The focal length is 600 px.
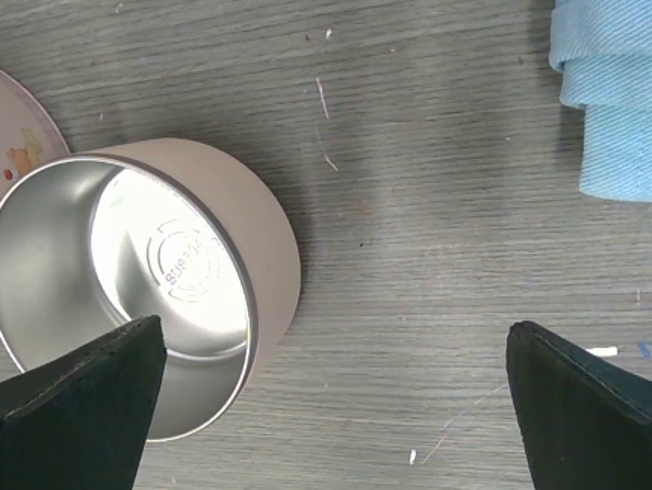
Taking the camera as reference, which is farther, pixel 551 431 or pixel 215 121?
pixel 215 121

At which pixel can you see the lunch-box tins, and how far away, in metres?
[244, 224], 0.218 metres

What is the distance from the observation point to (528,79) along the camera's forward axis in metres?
0.220

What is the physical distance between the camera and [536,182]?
0.753ft

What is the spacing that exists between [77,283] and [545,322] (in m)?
0.209

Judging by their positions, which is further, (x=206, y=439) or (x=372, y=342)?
(x=206, y=439)

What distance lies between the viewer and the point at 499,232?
0.784ft

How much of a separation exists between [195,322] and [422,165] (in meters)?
0.131

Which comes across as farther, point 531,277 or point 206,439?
point 206,439

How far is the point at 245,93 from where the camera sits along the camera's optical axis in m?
0.252

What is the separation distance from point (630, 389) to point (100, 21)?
25.3cm

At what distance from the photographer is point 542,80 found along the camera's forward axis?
0.219 m

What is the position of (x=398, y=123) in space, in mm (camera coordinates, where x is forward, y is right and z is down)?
(238, 29, -49)

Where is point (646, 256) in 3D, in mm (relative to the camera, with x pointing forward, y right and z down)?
(226, 124, 4)

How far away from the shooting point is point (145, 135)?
0.890 feet

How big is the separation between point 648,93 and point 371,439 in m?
0.192

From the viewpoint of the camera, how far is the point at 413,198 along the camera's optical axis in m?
0.245

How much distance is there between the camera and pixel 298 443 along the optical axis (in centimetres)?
29.7
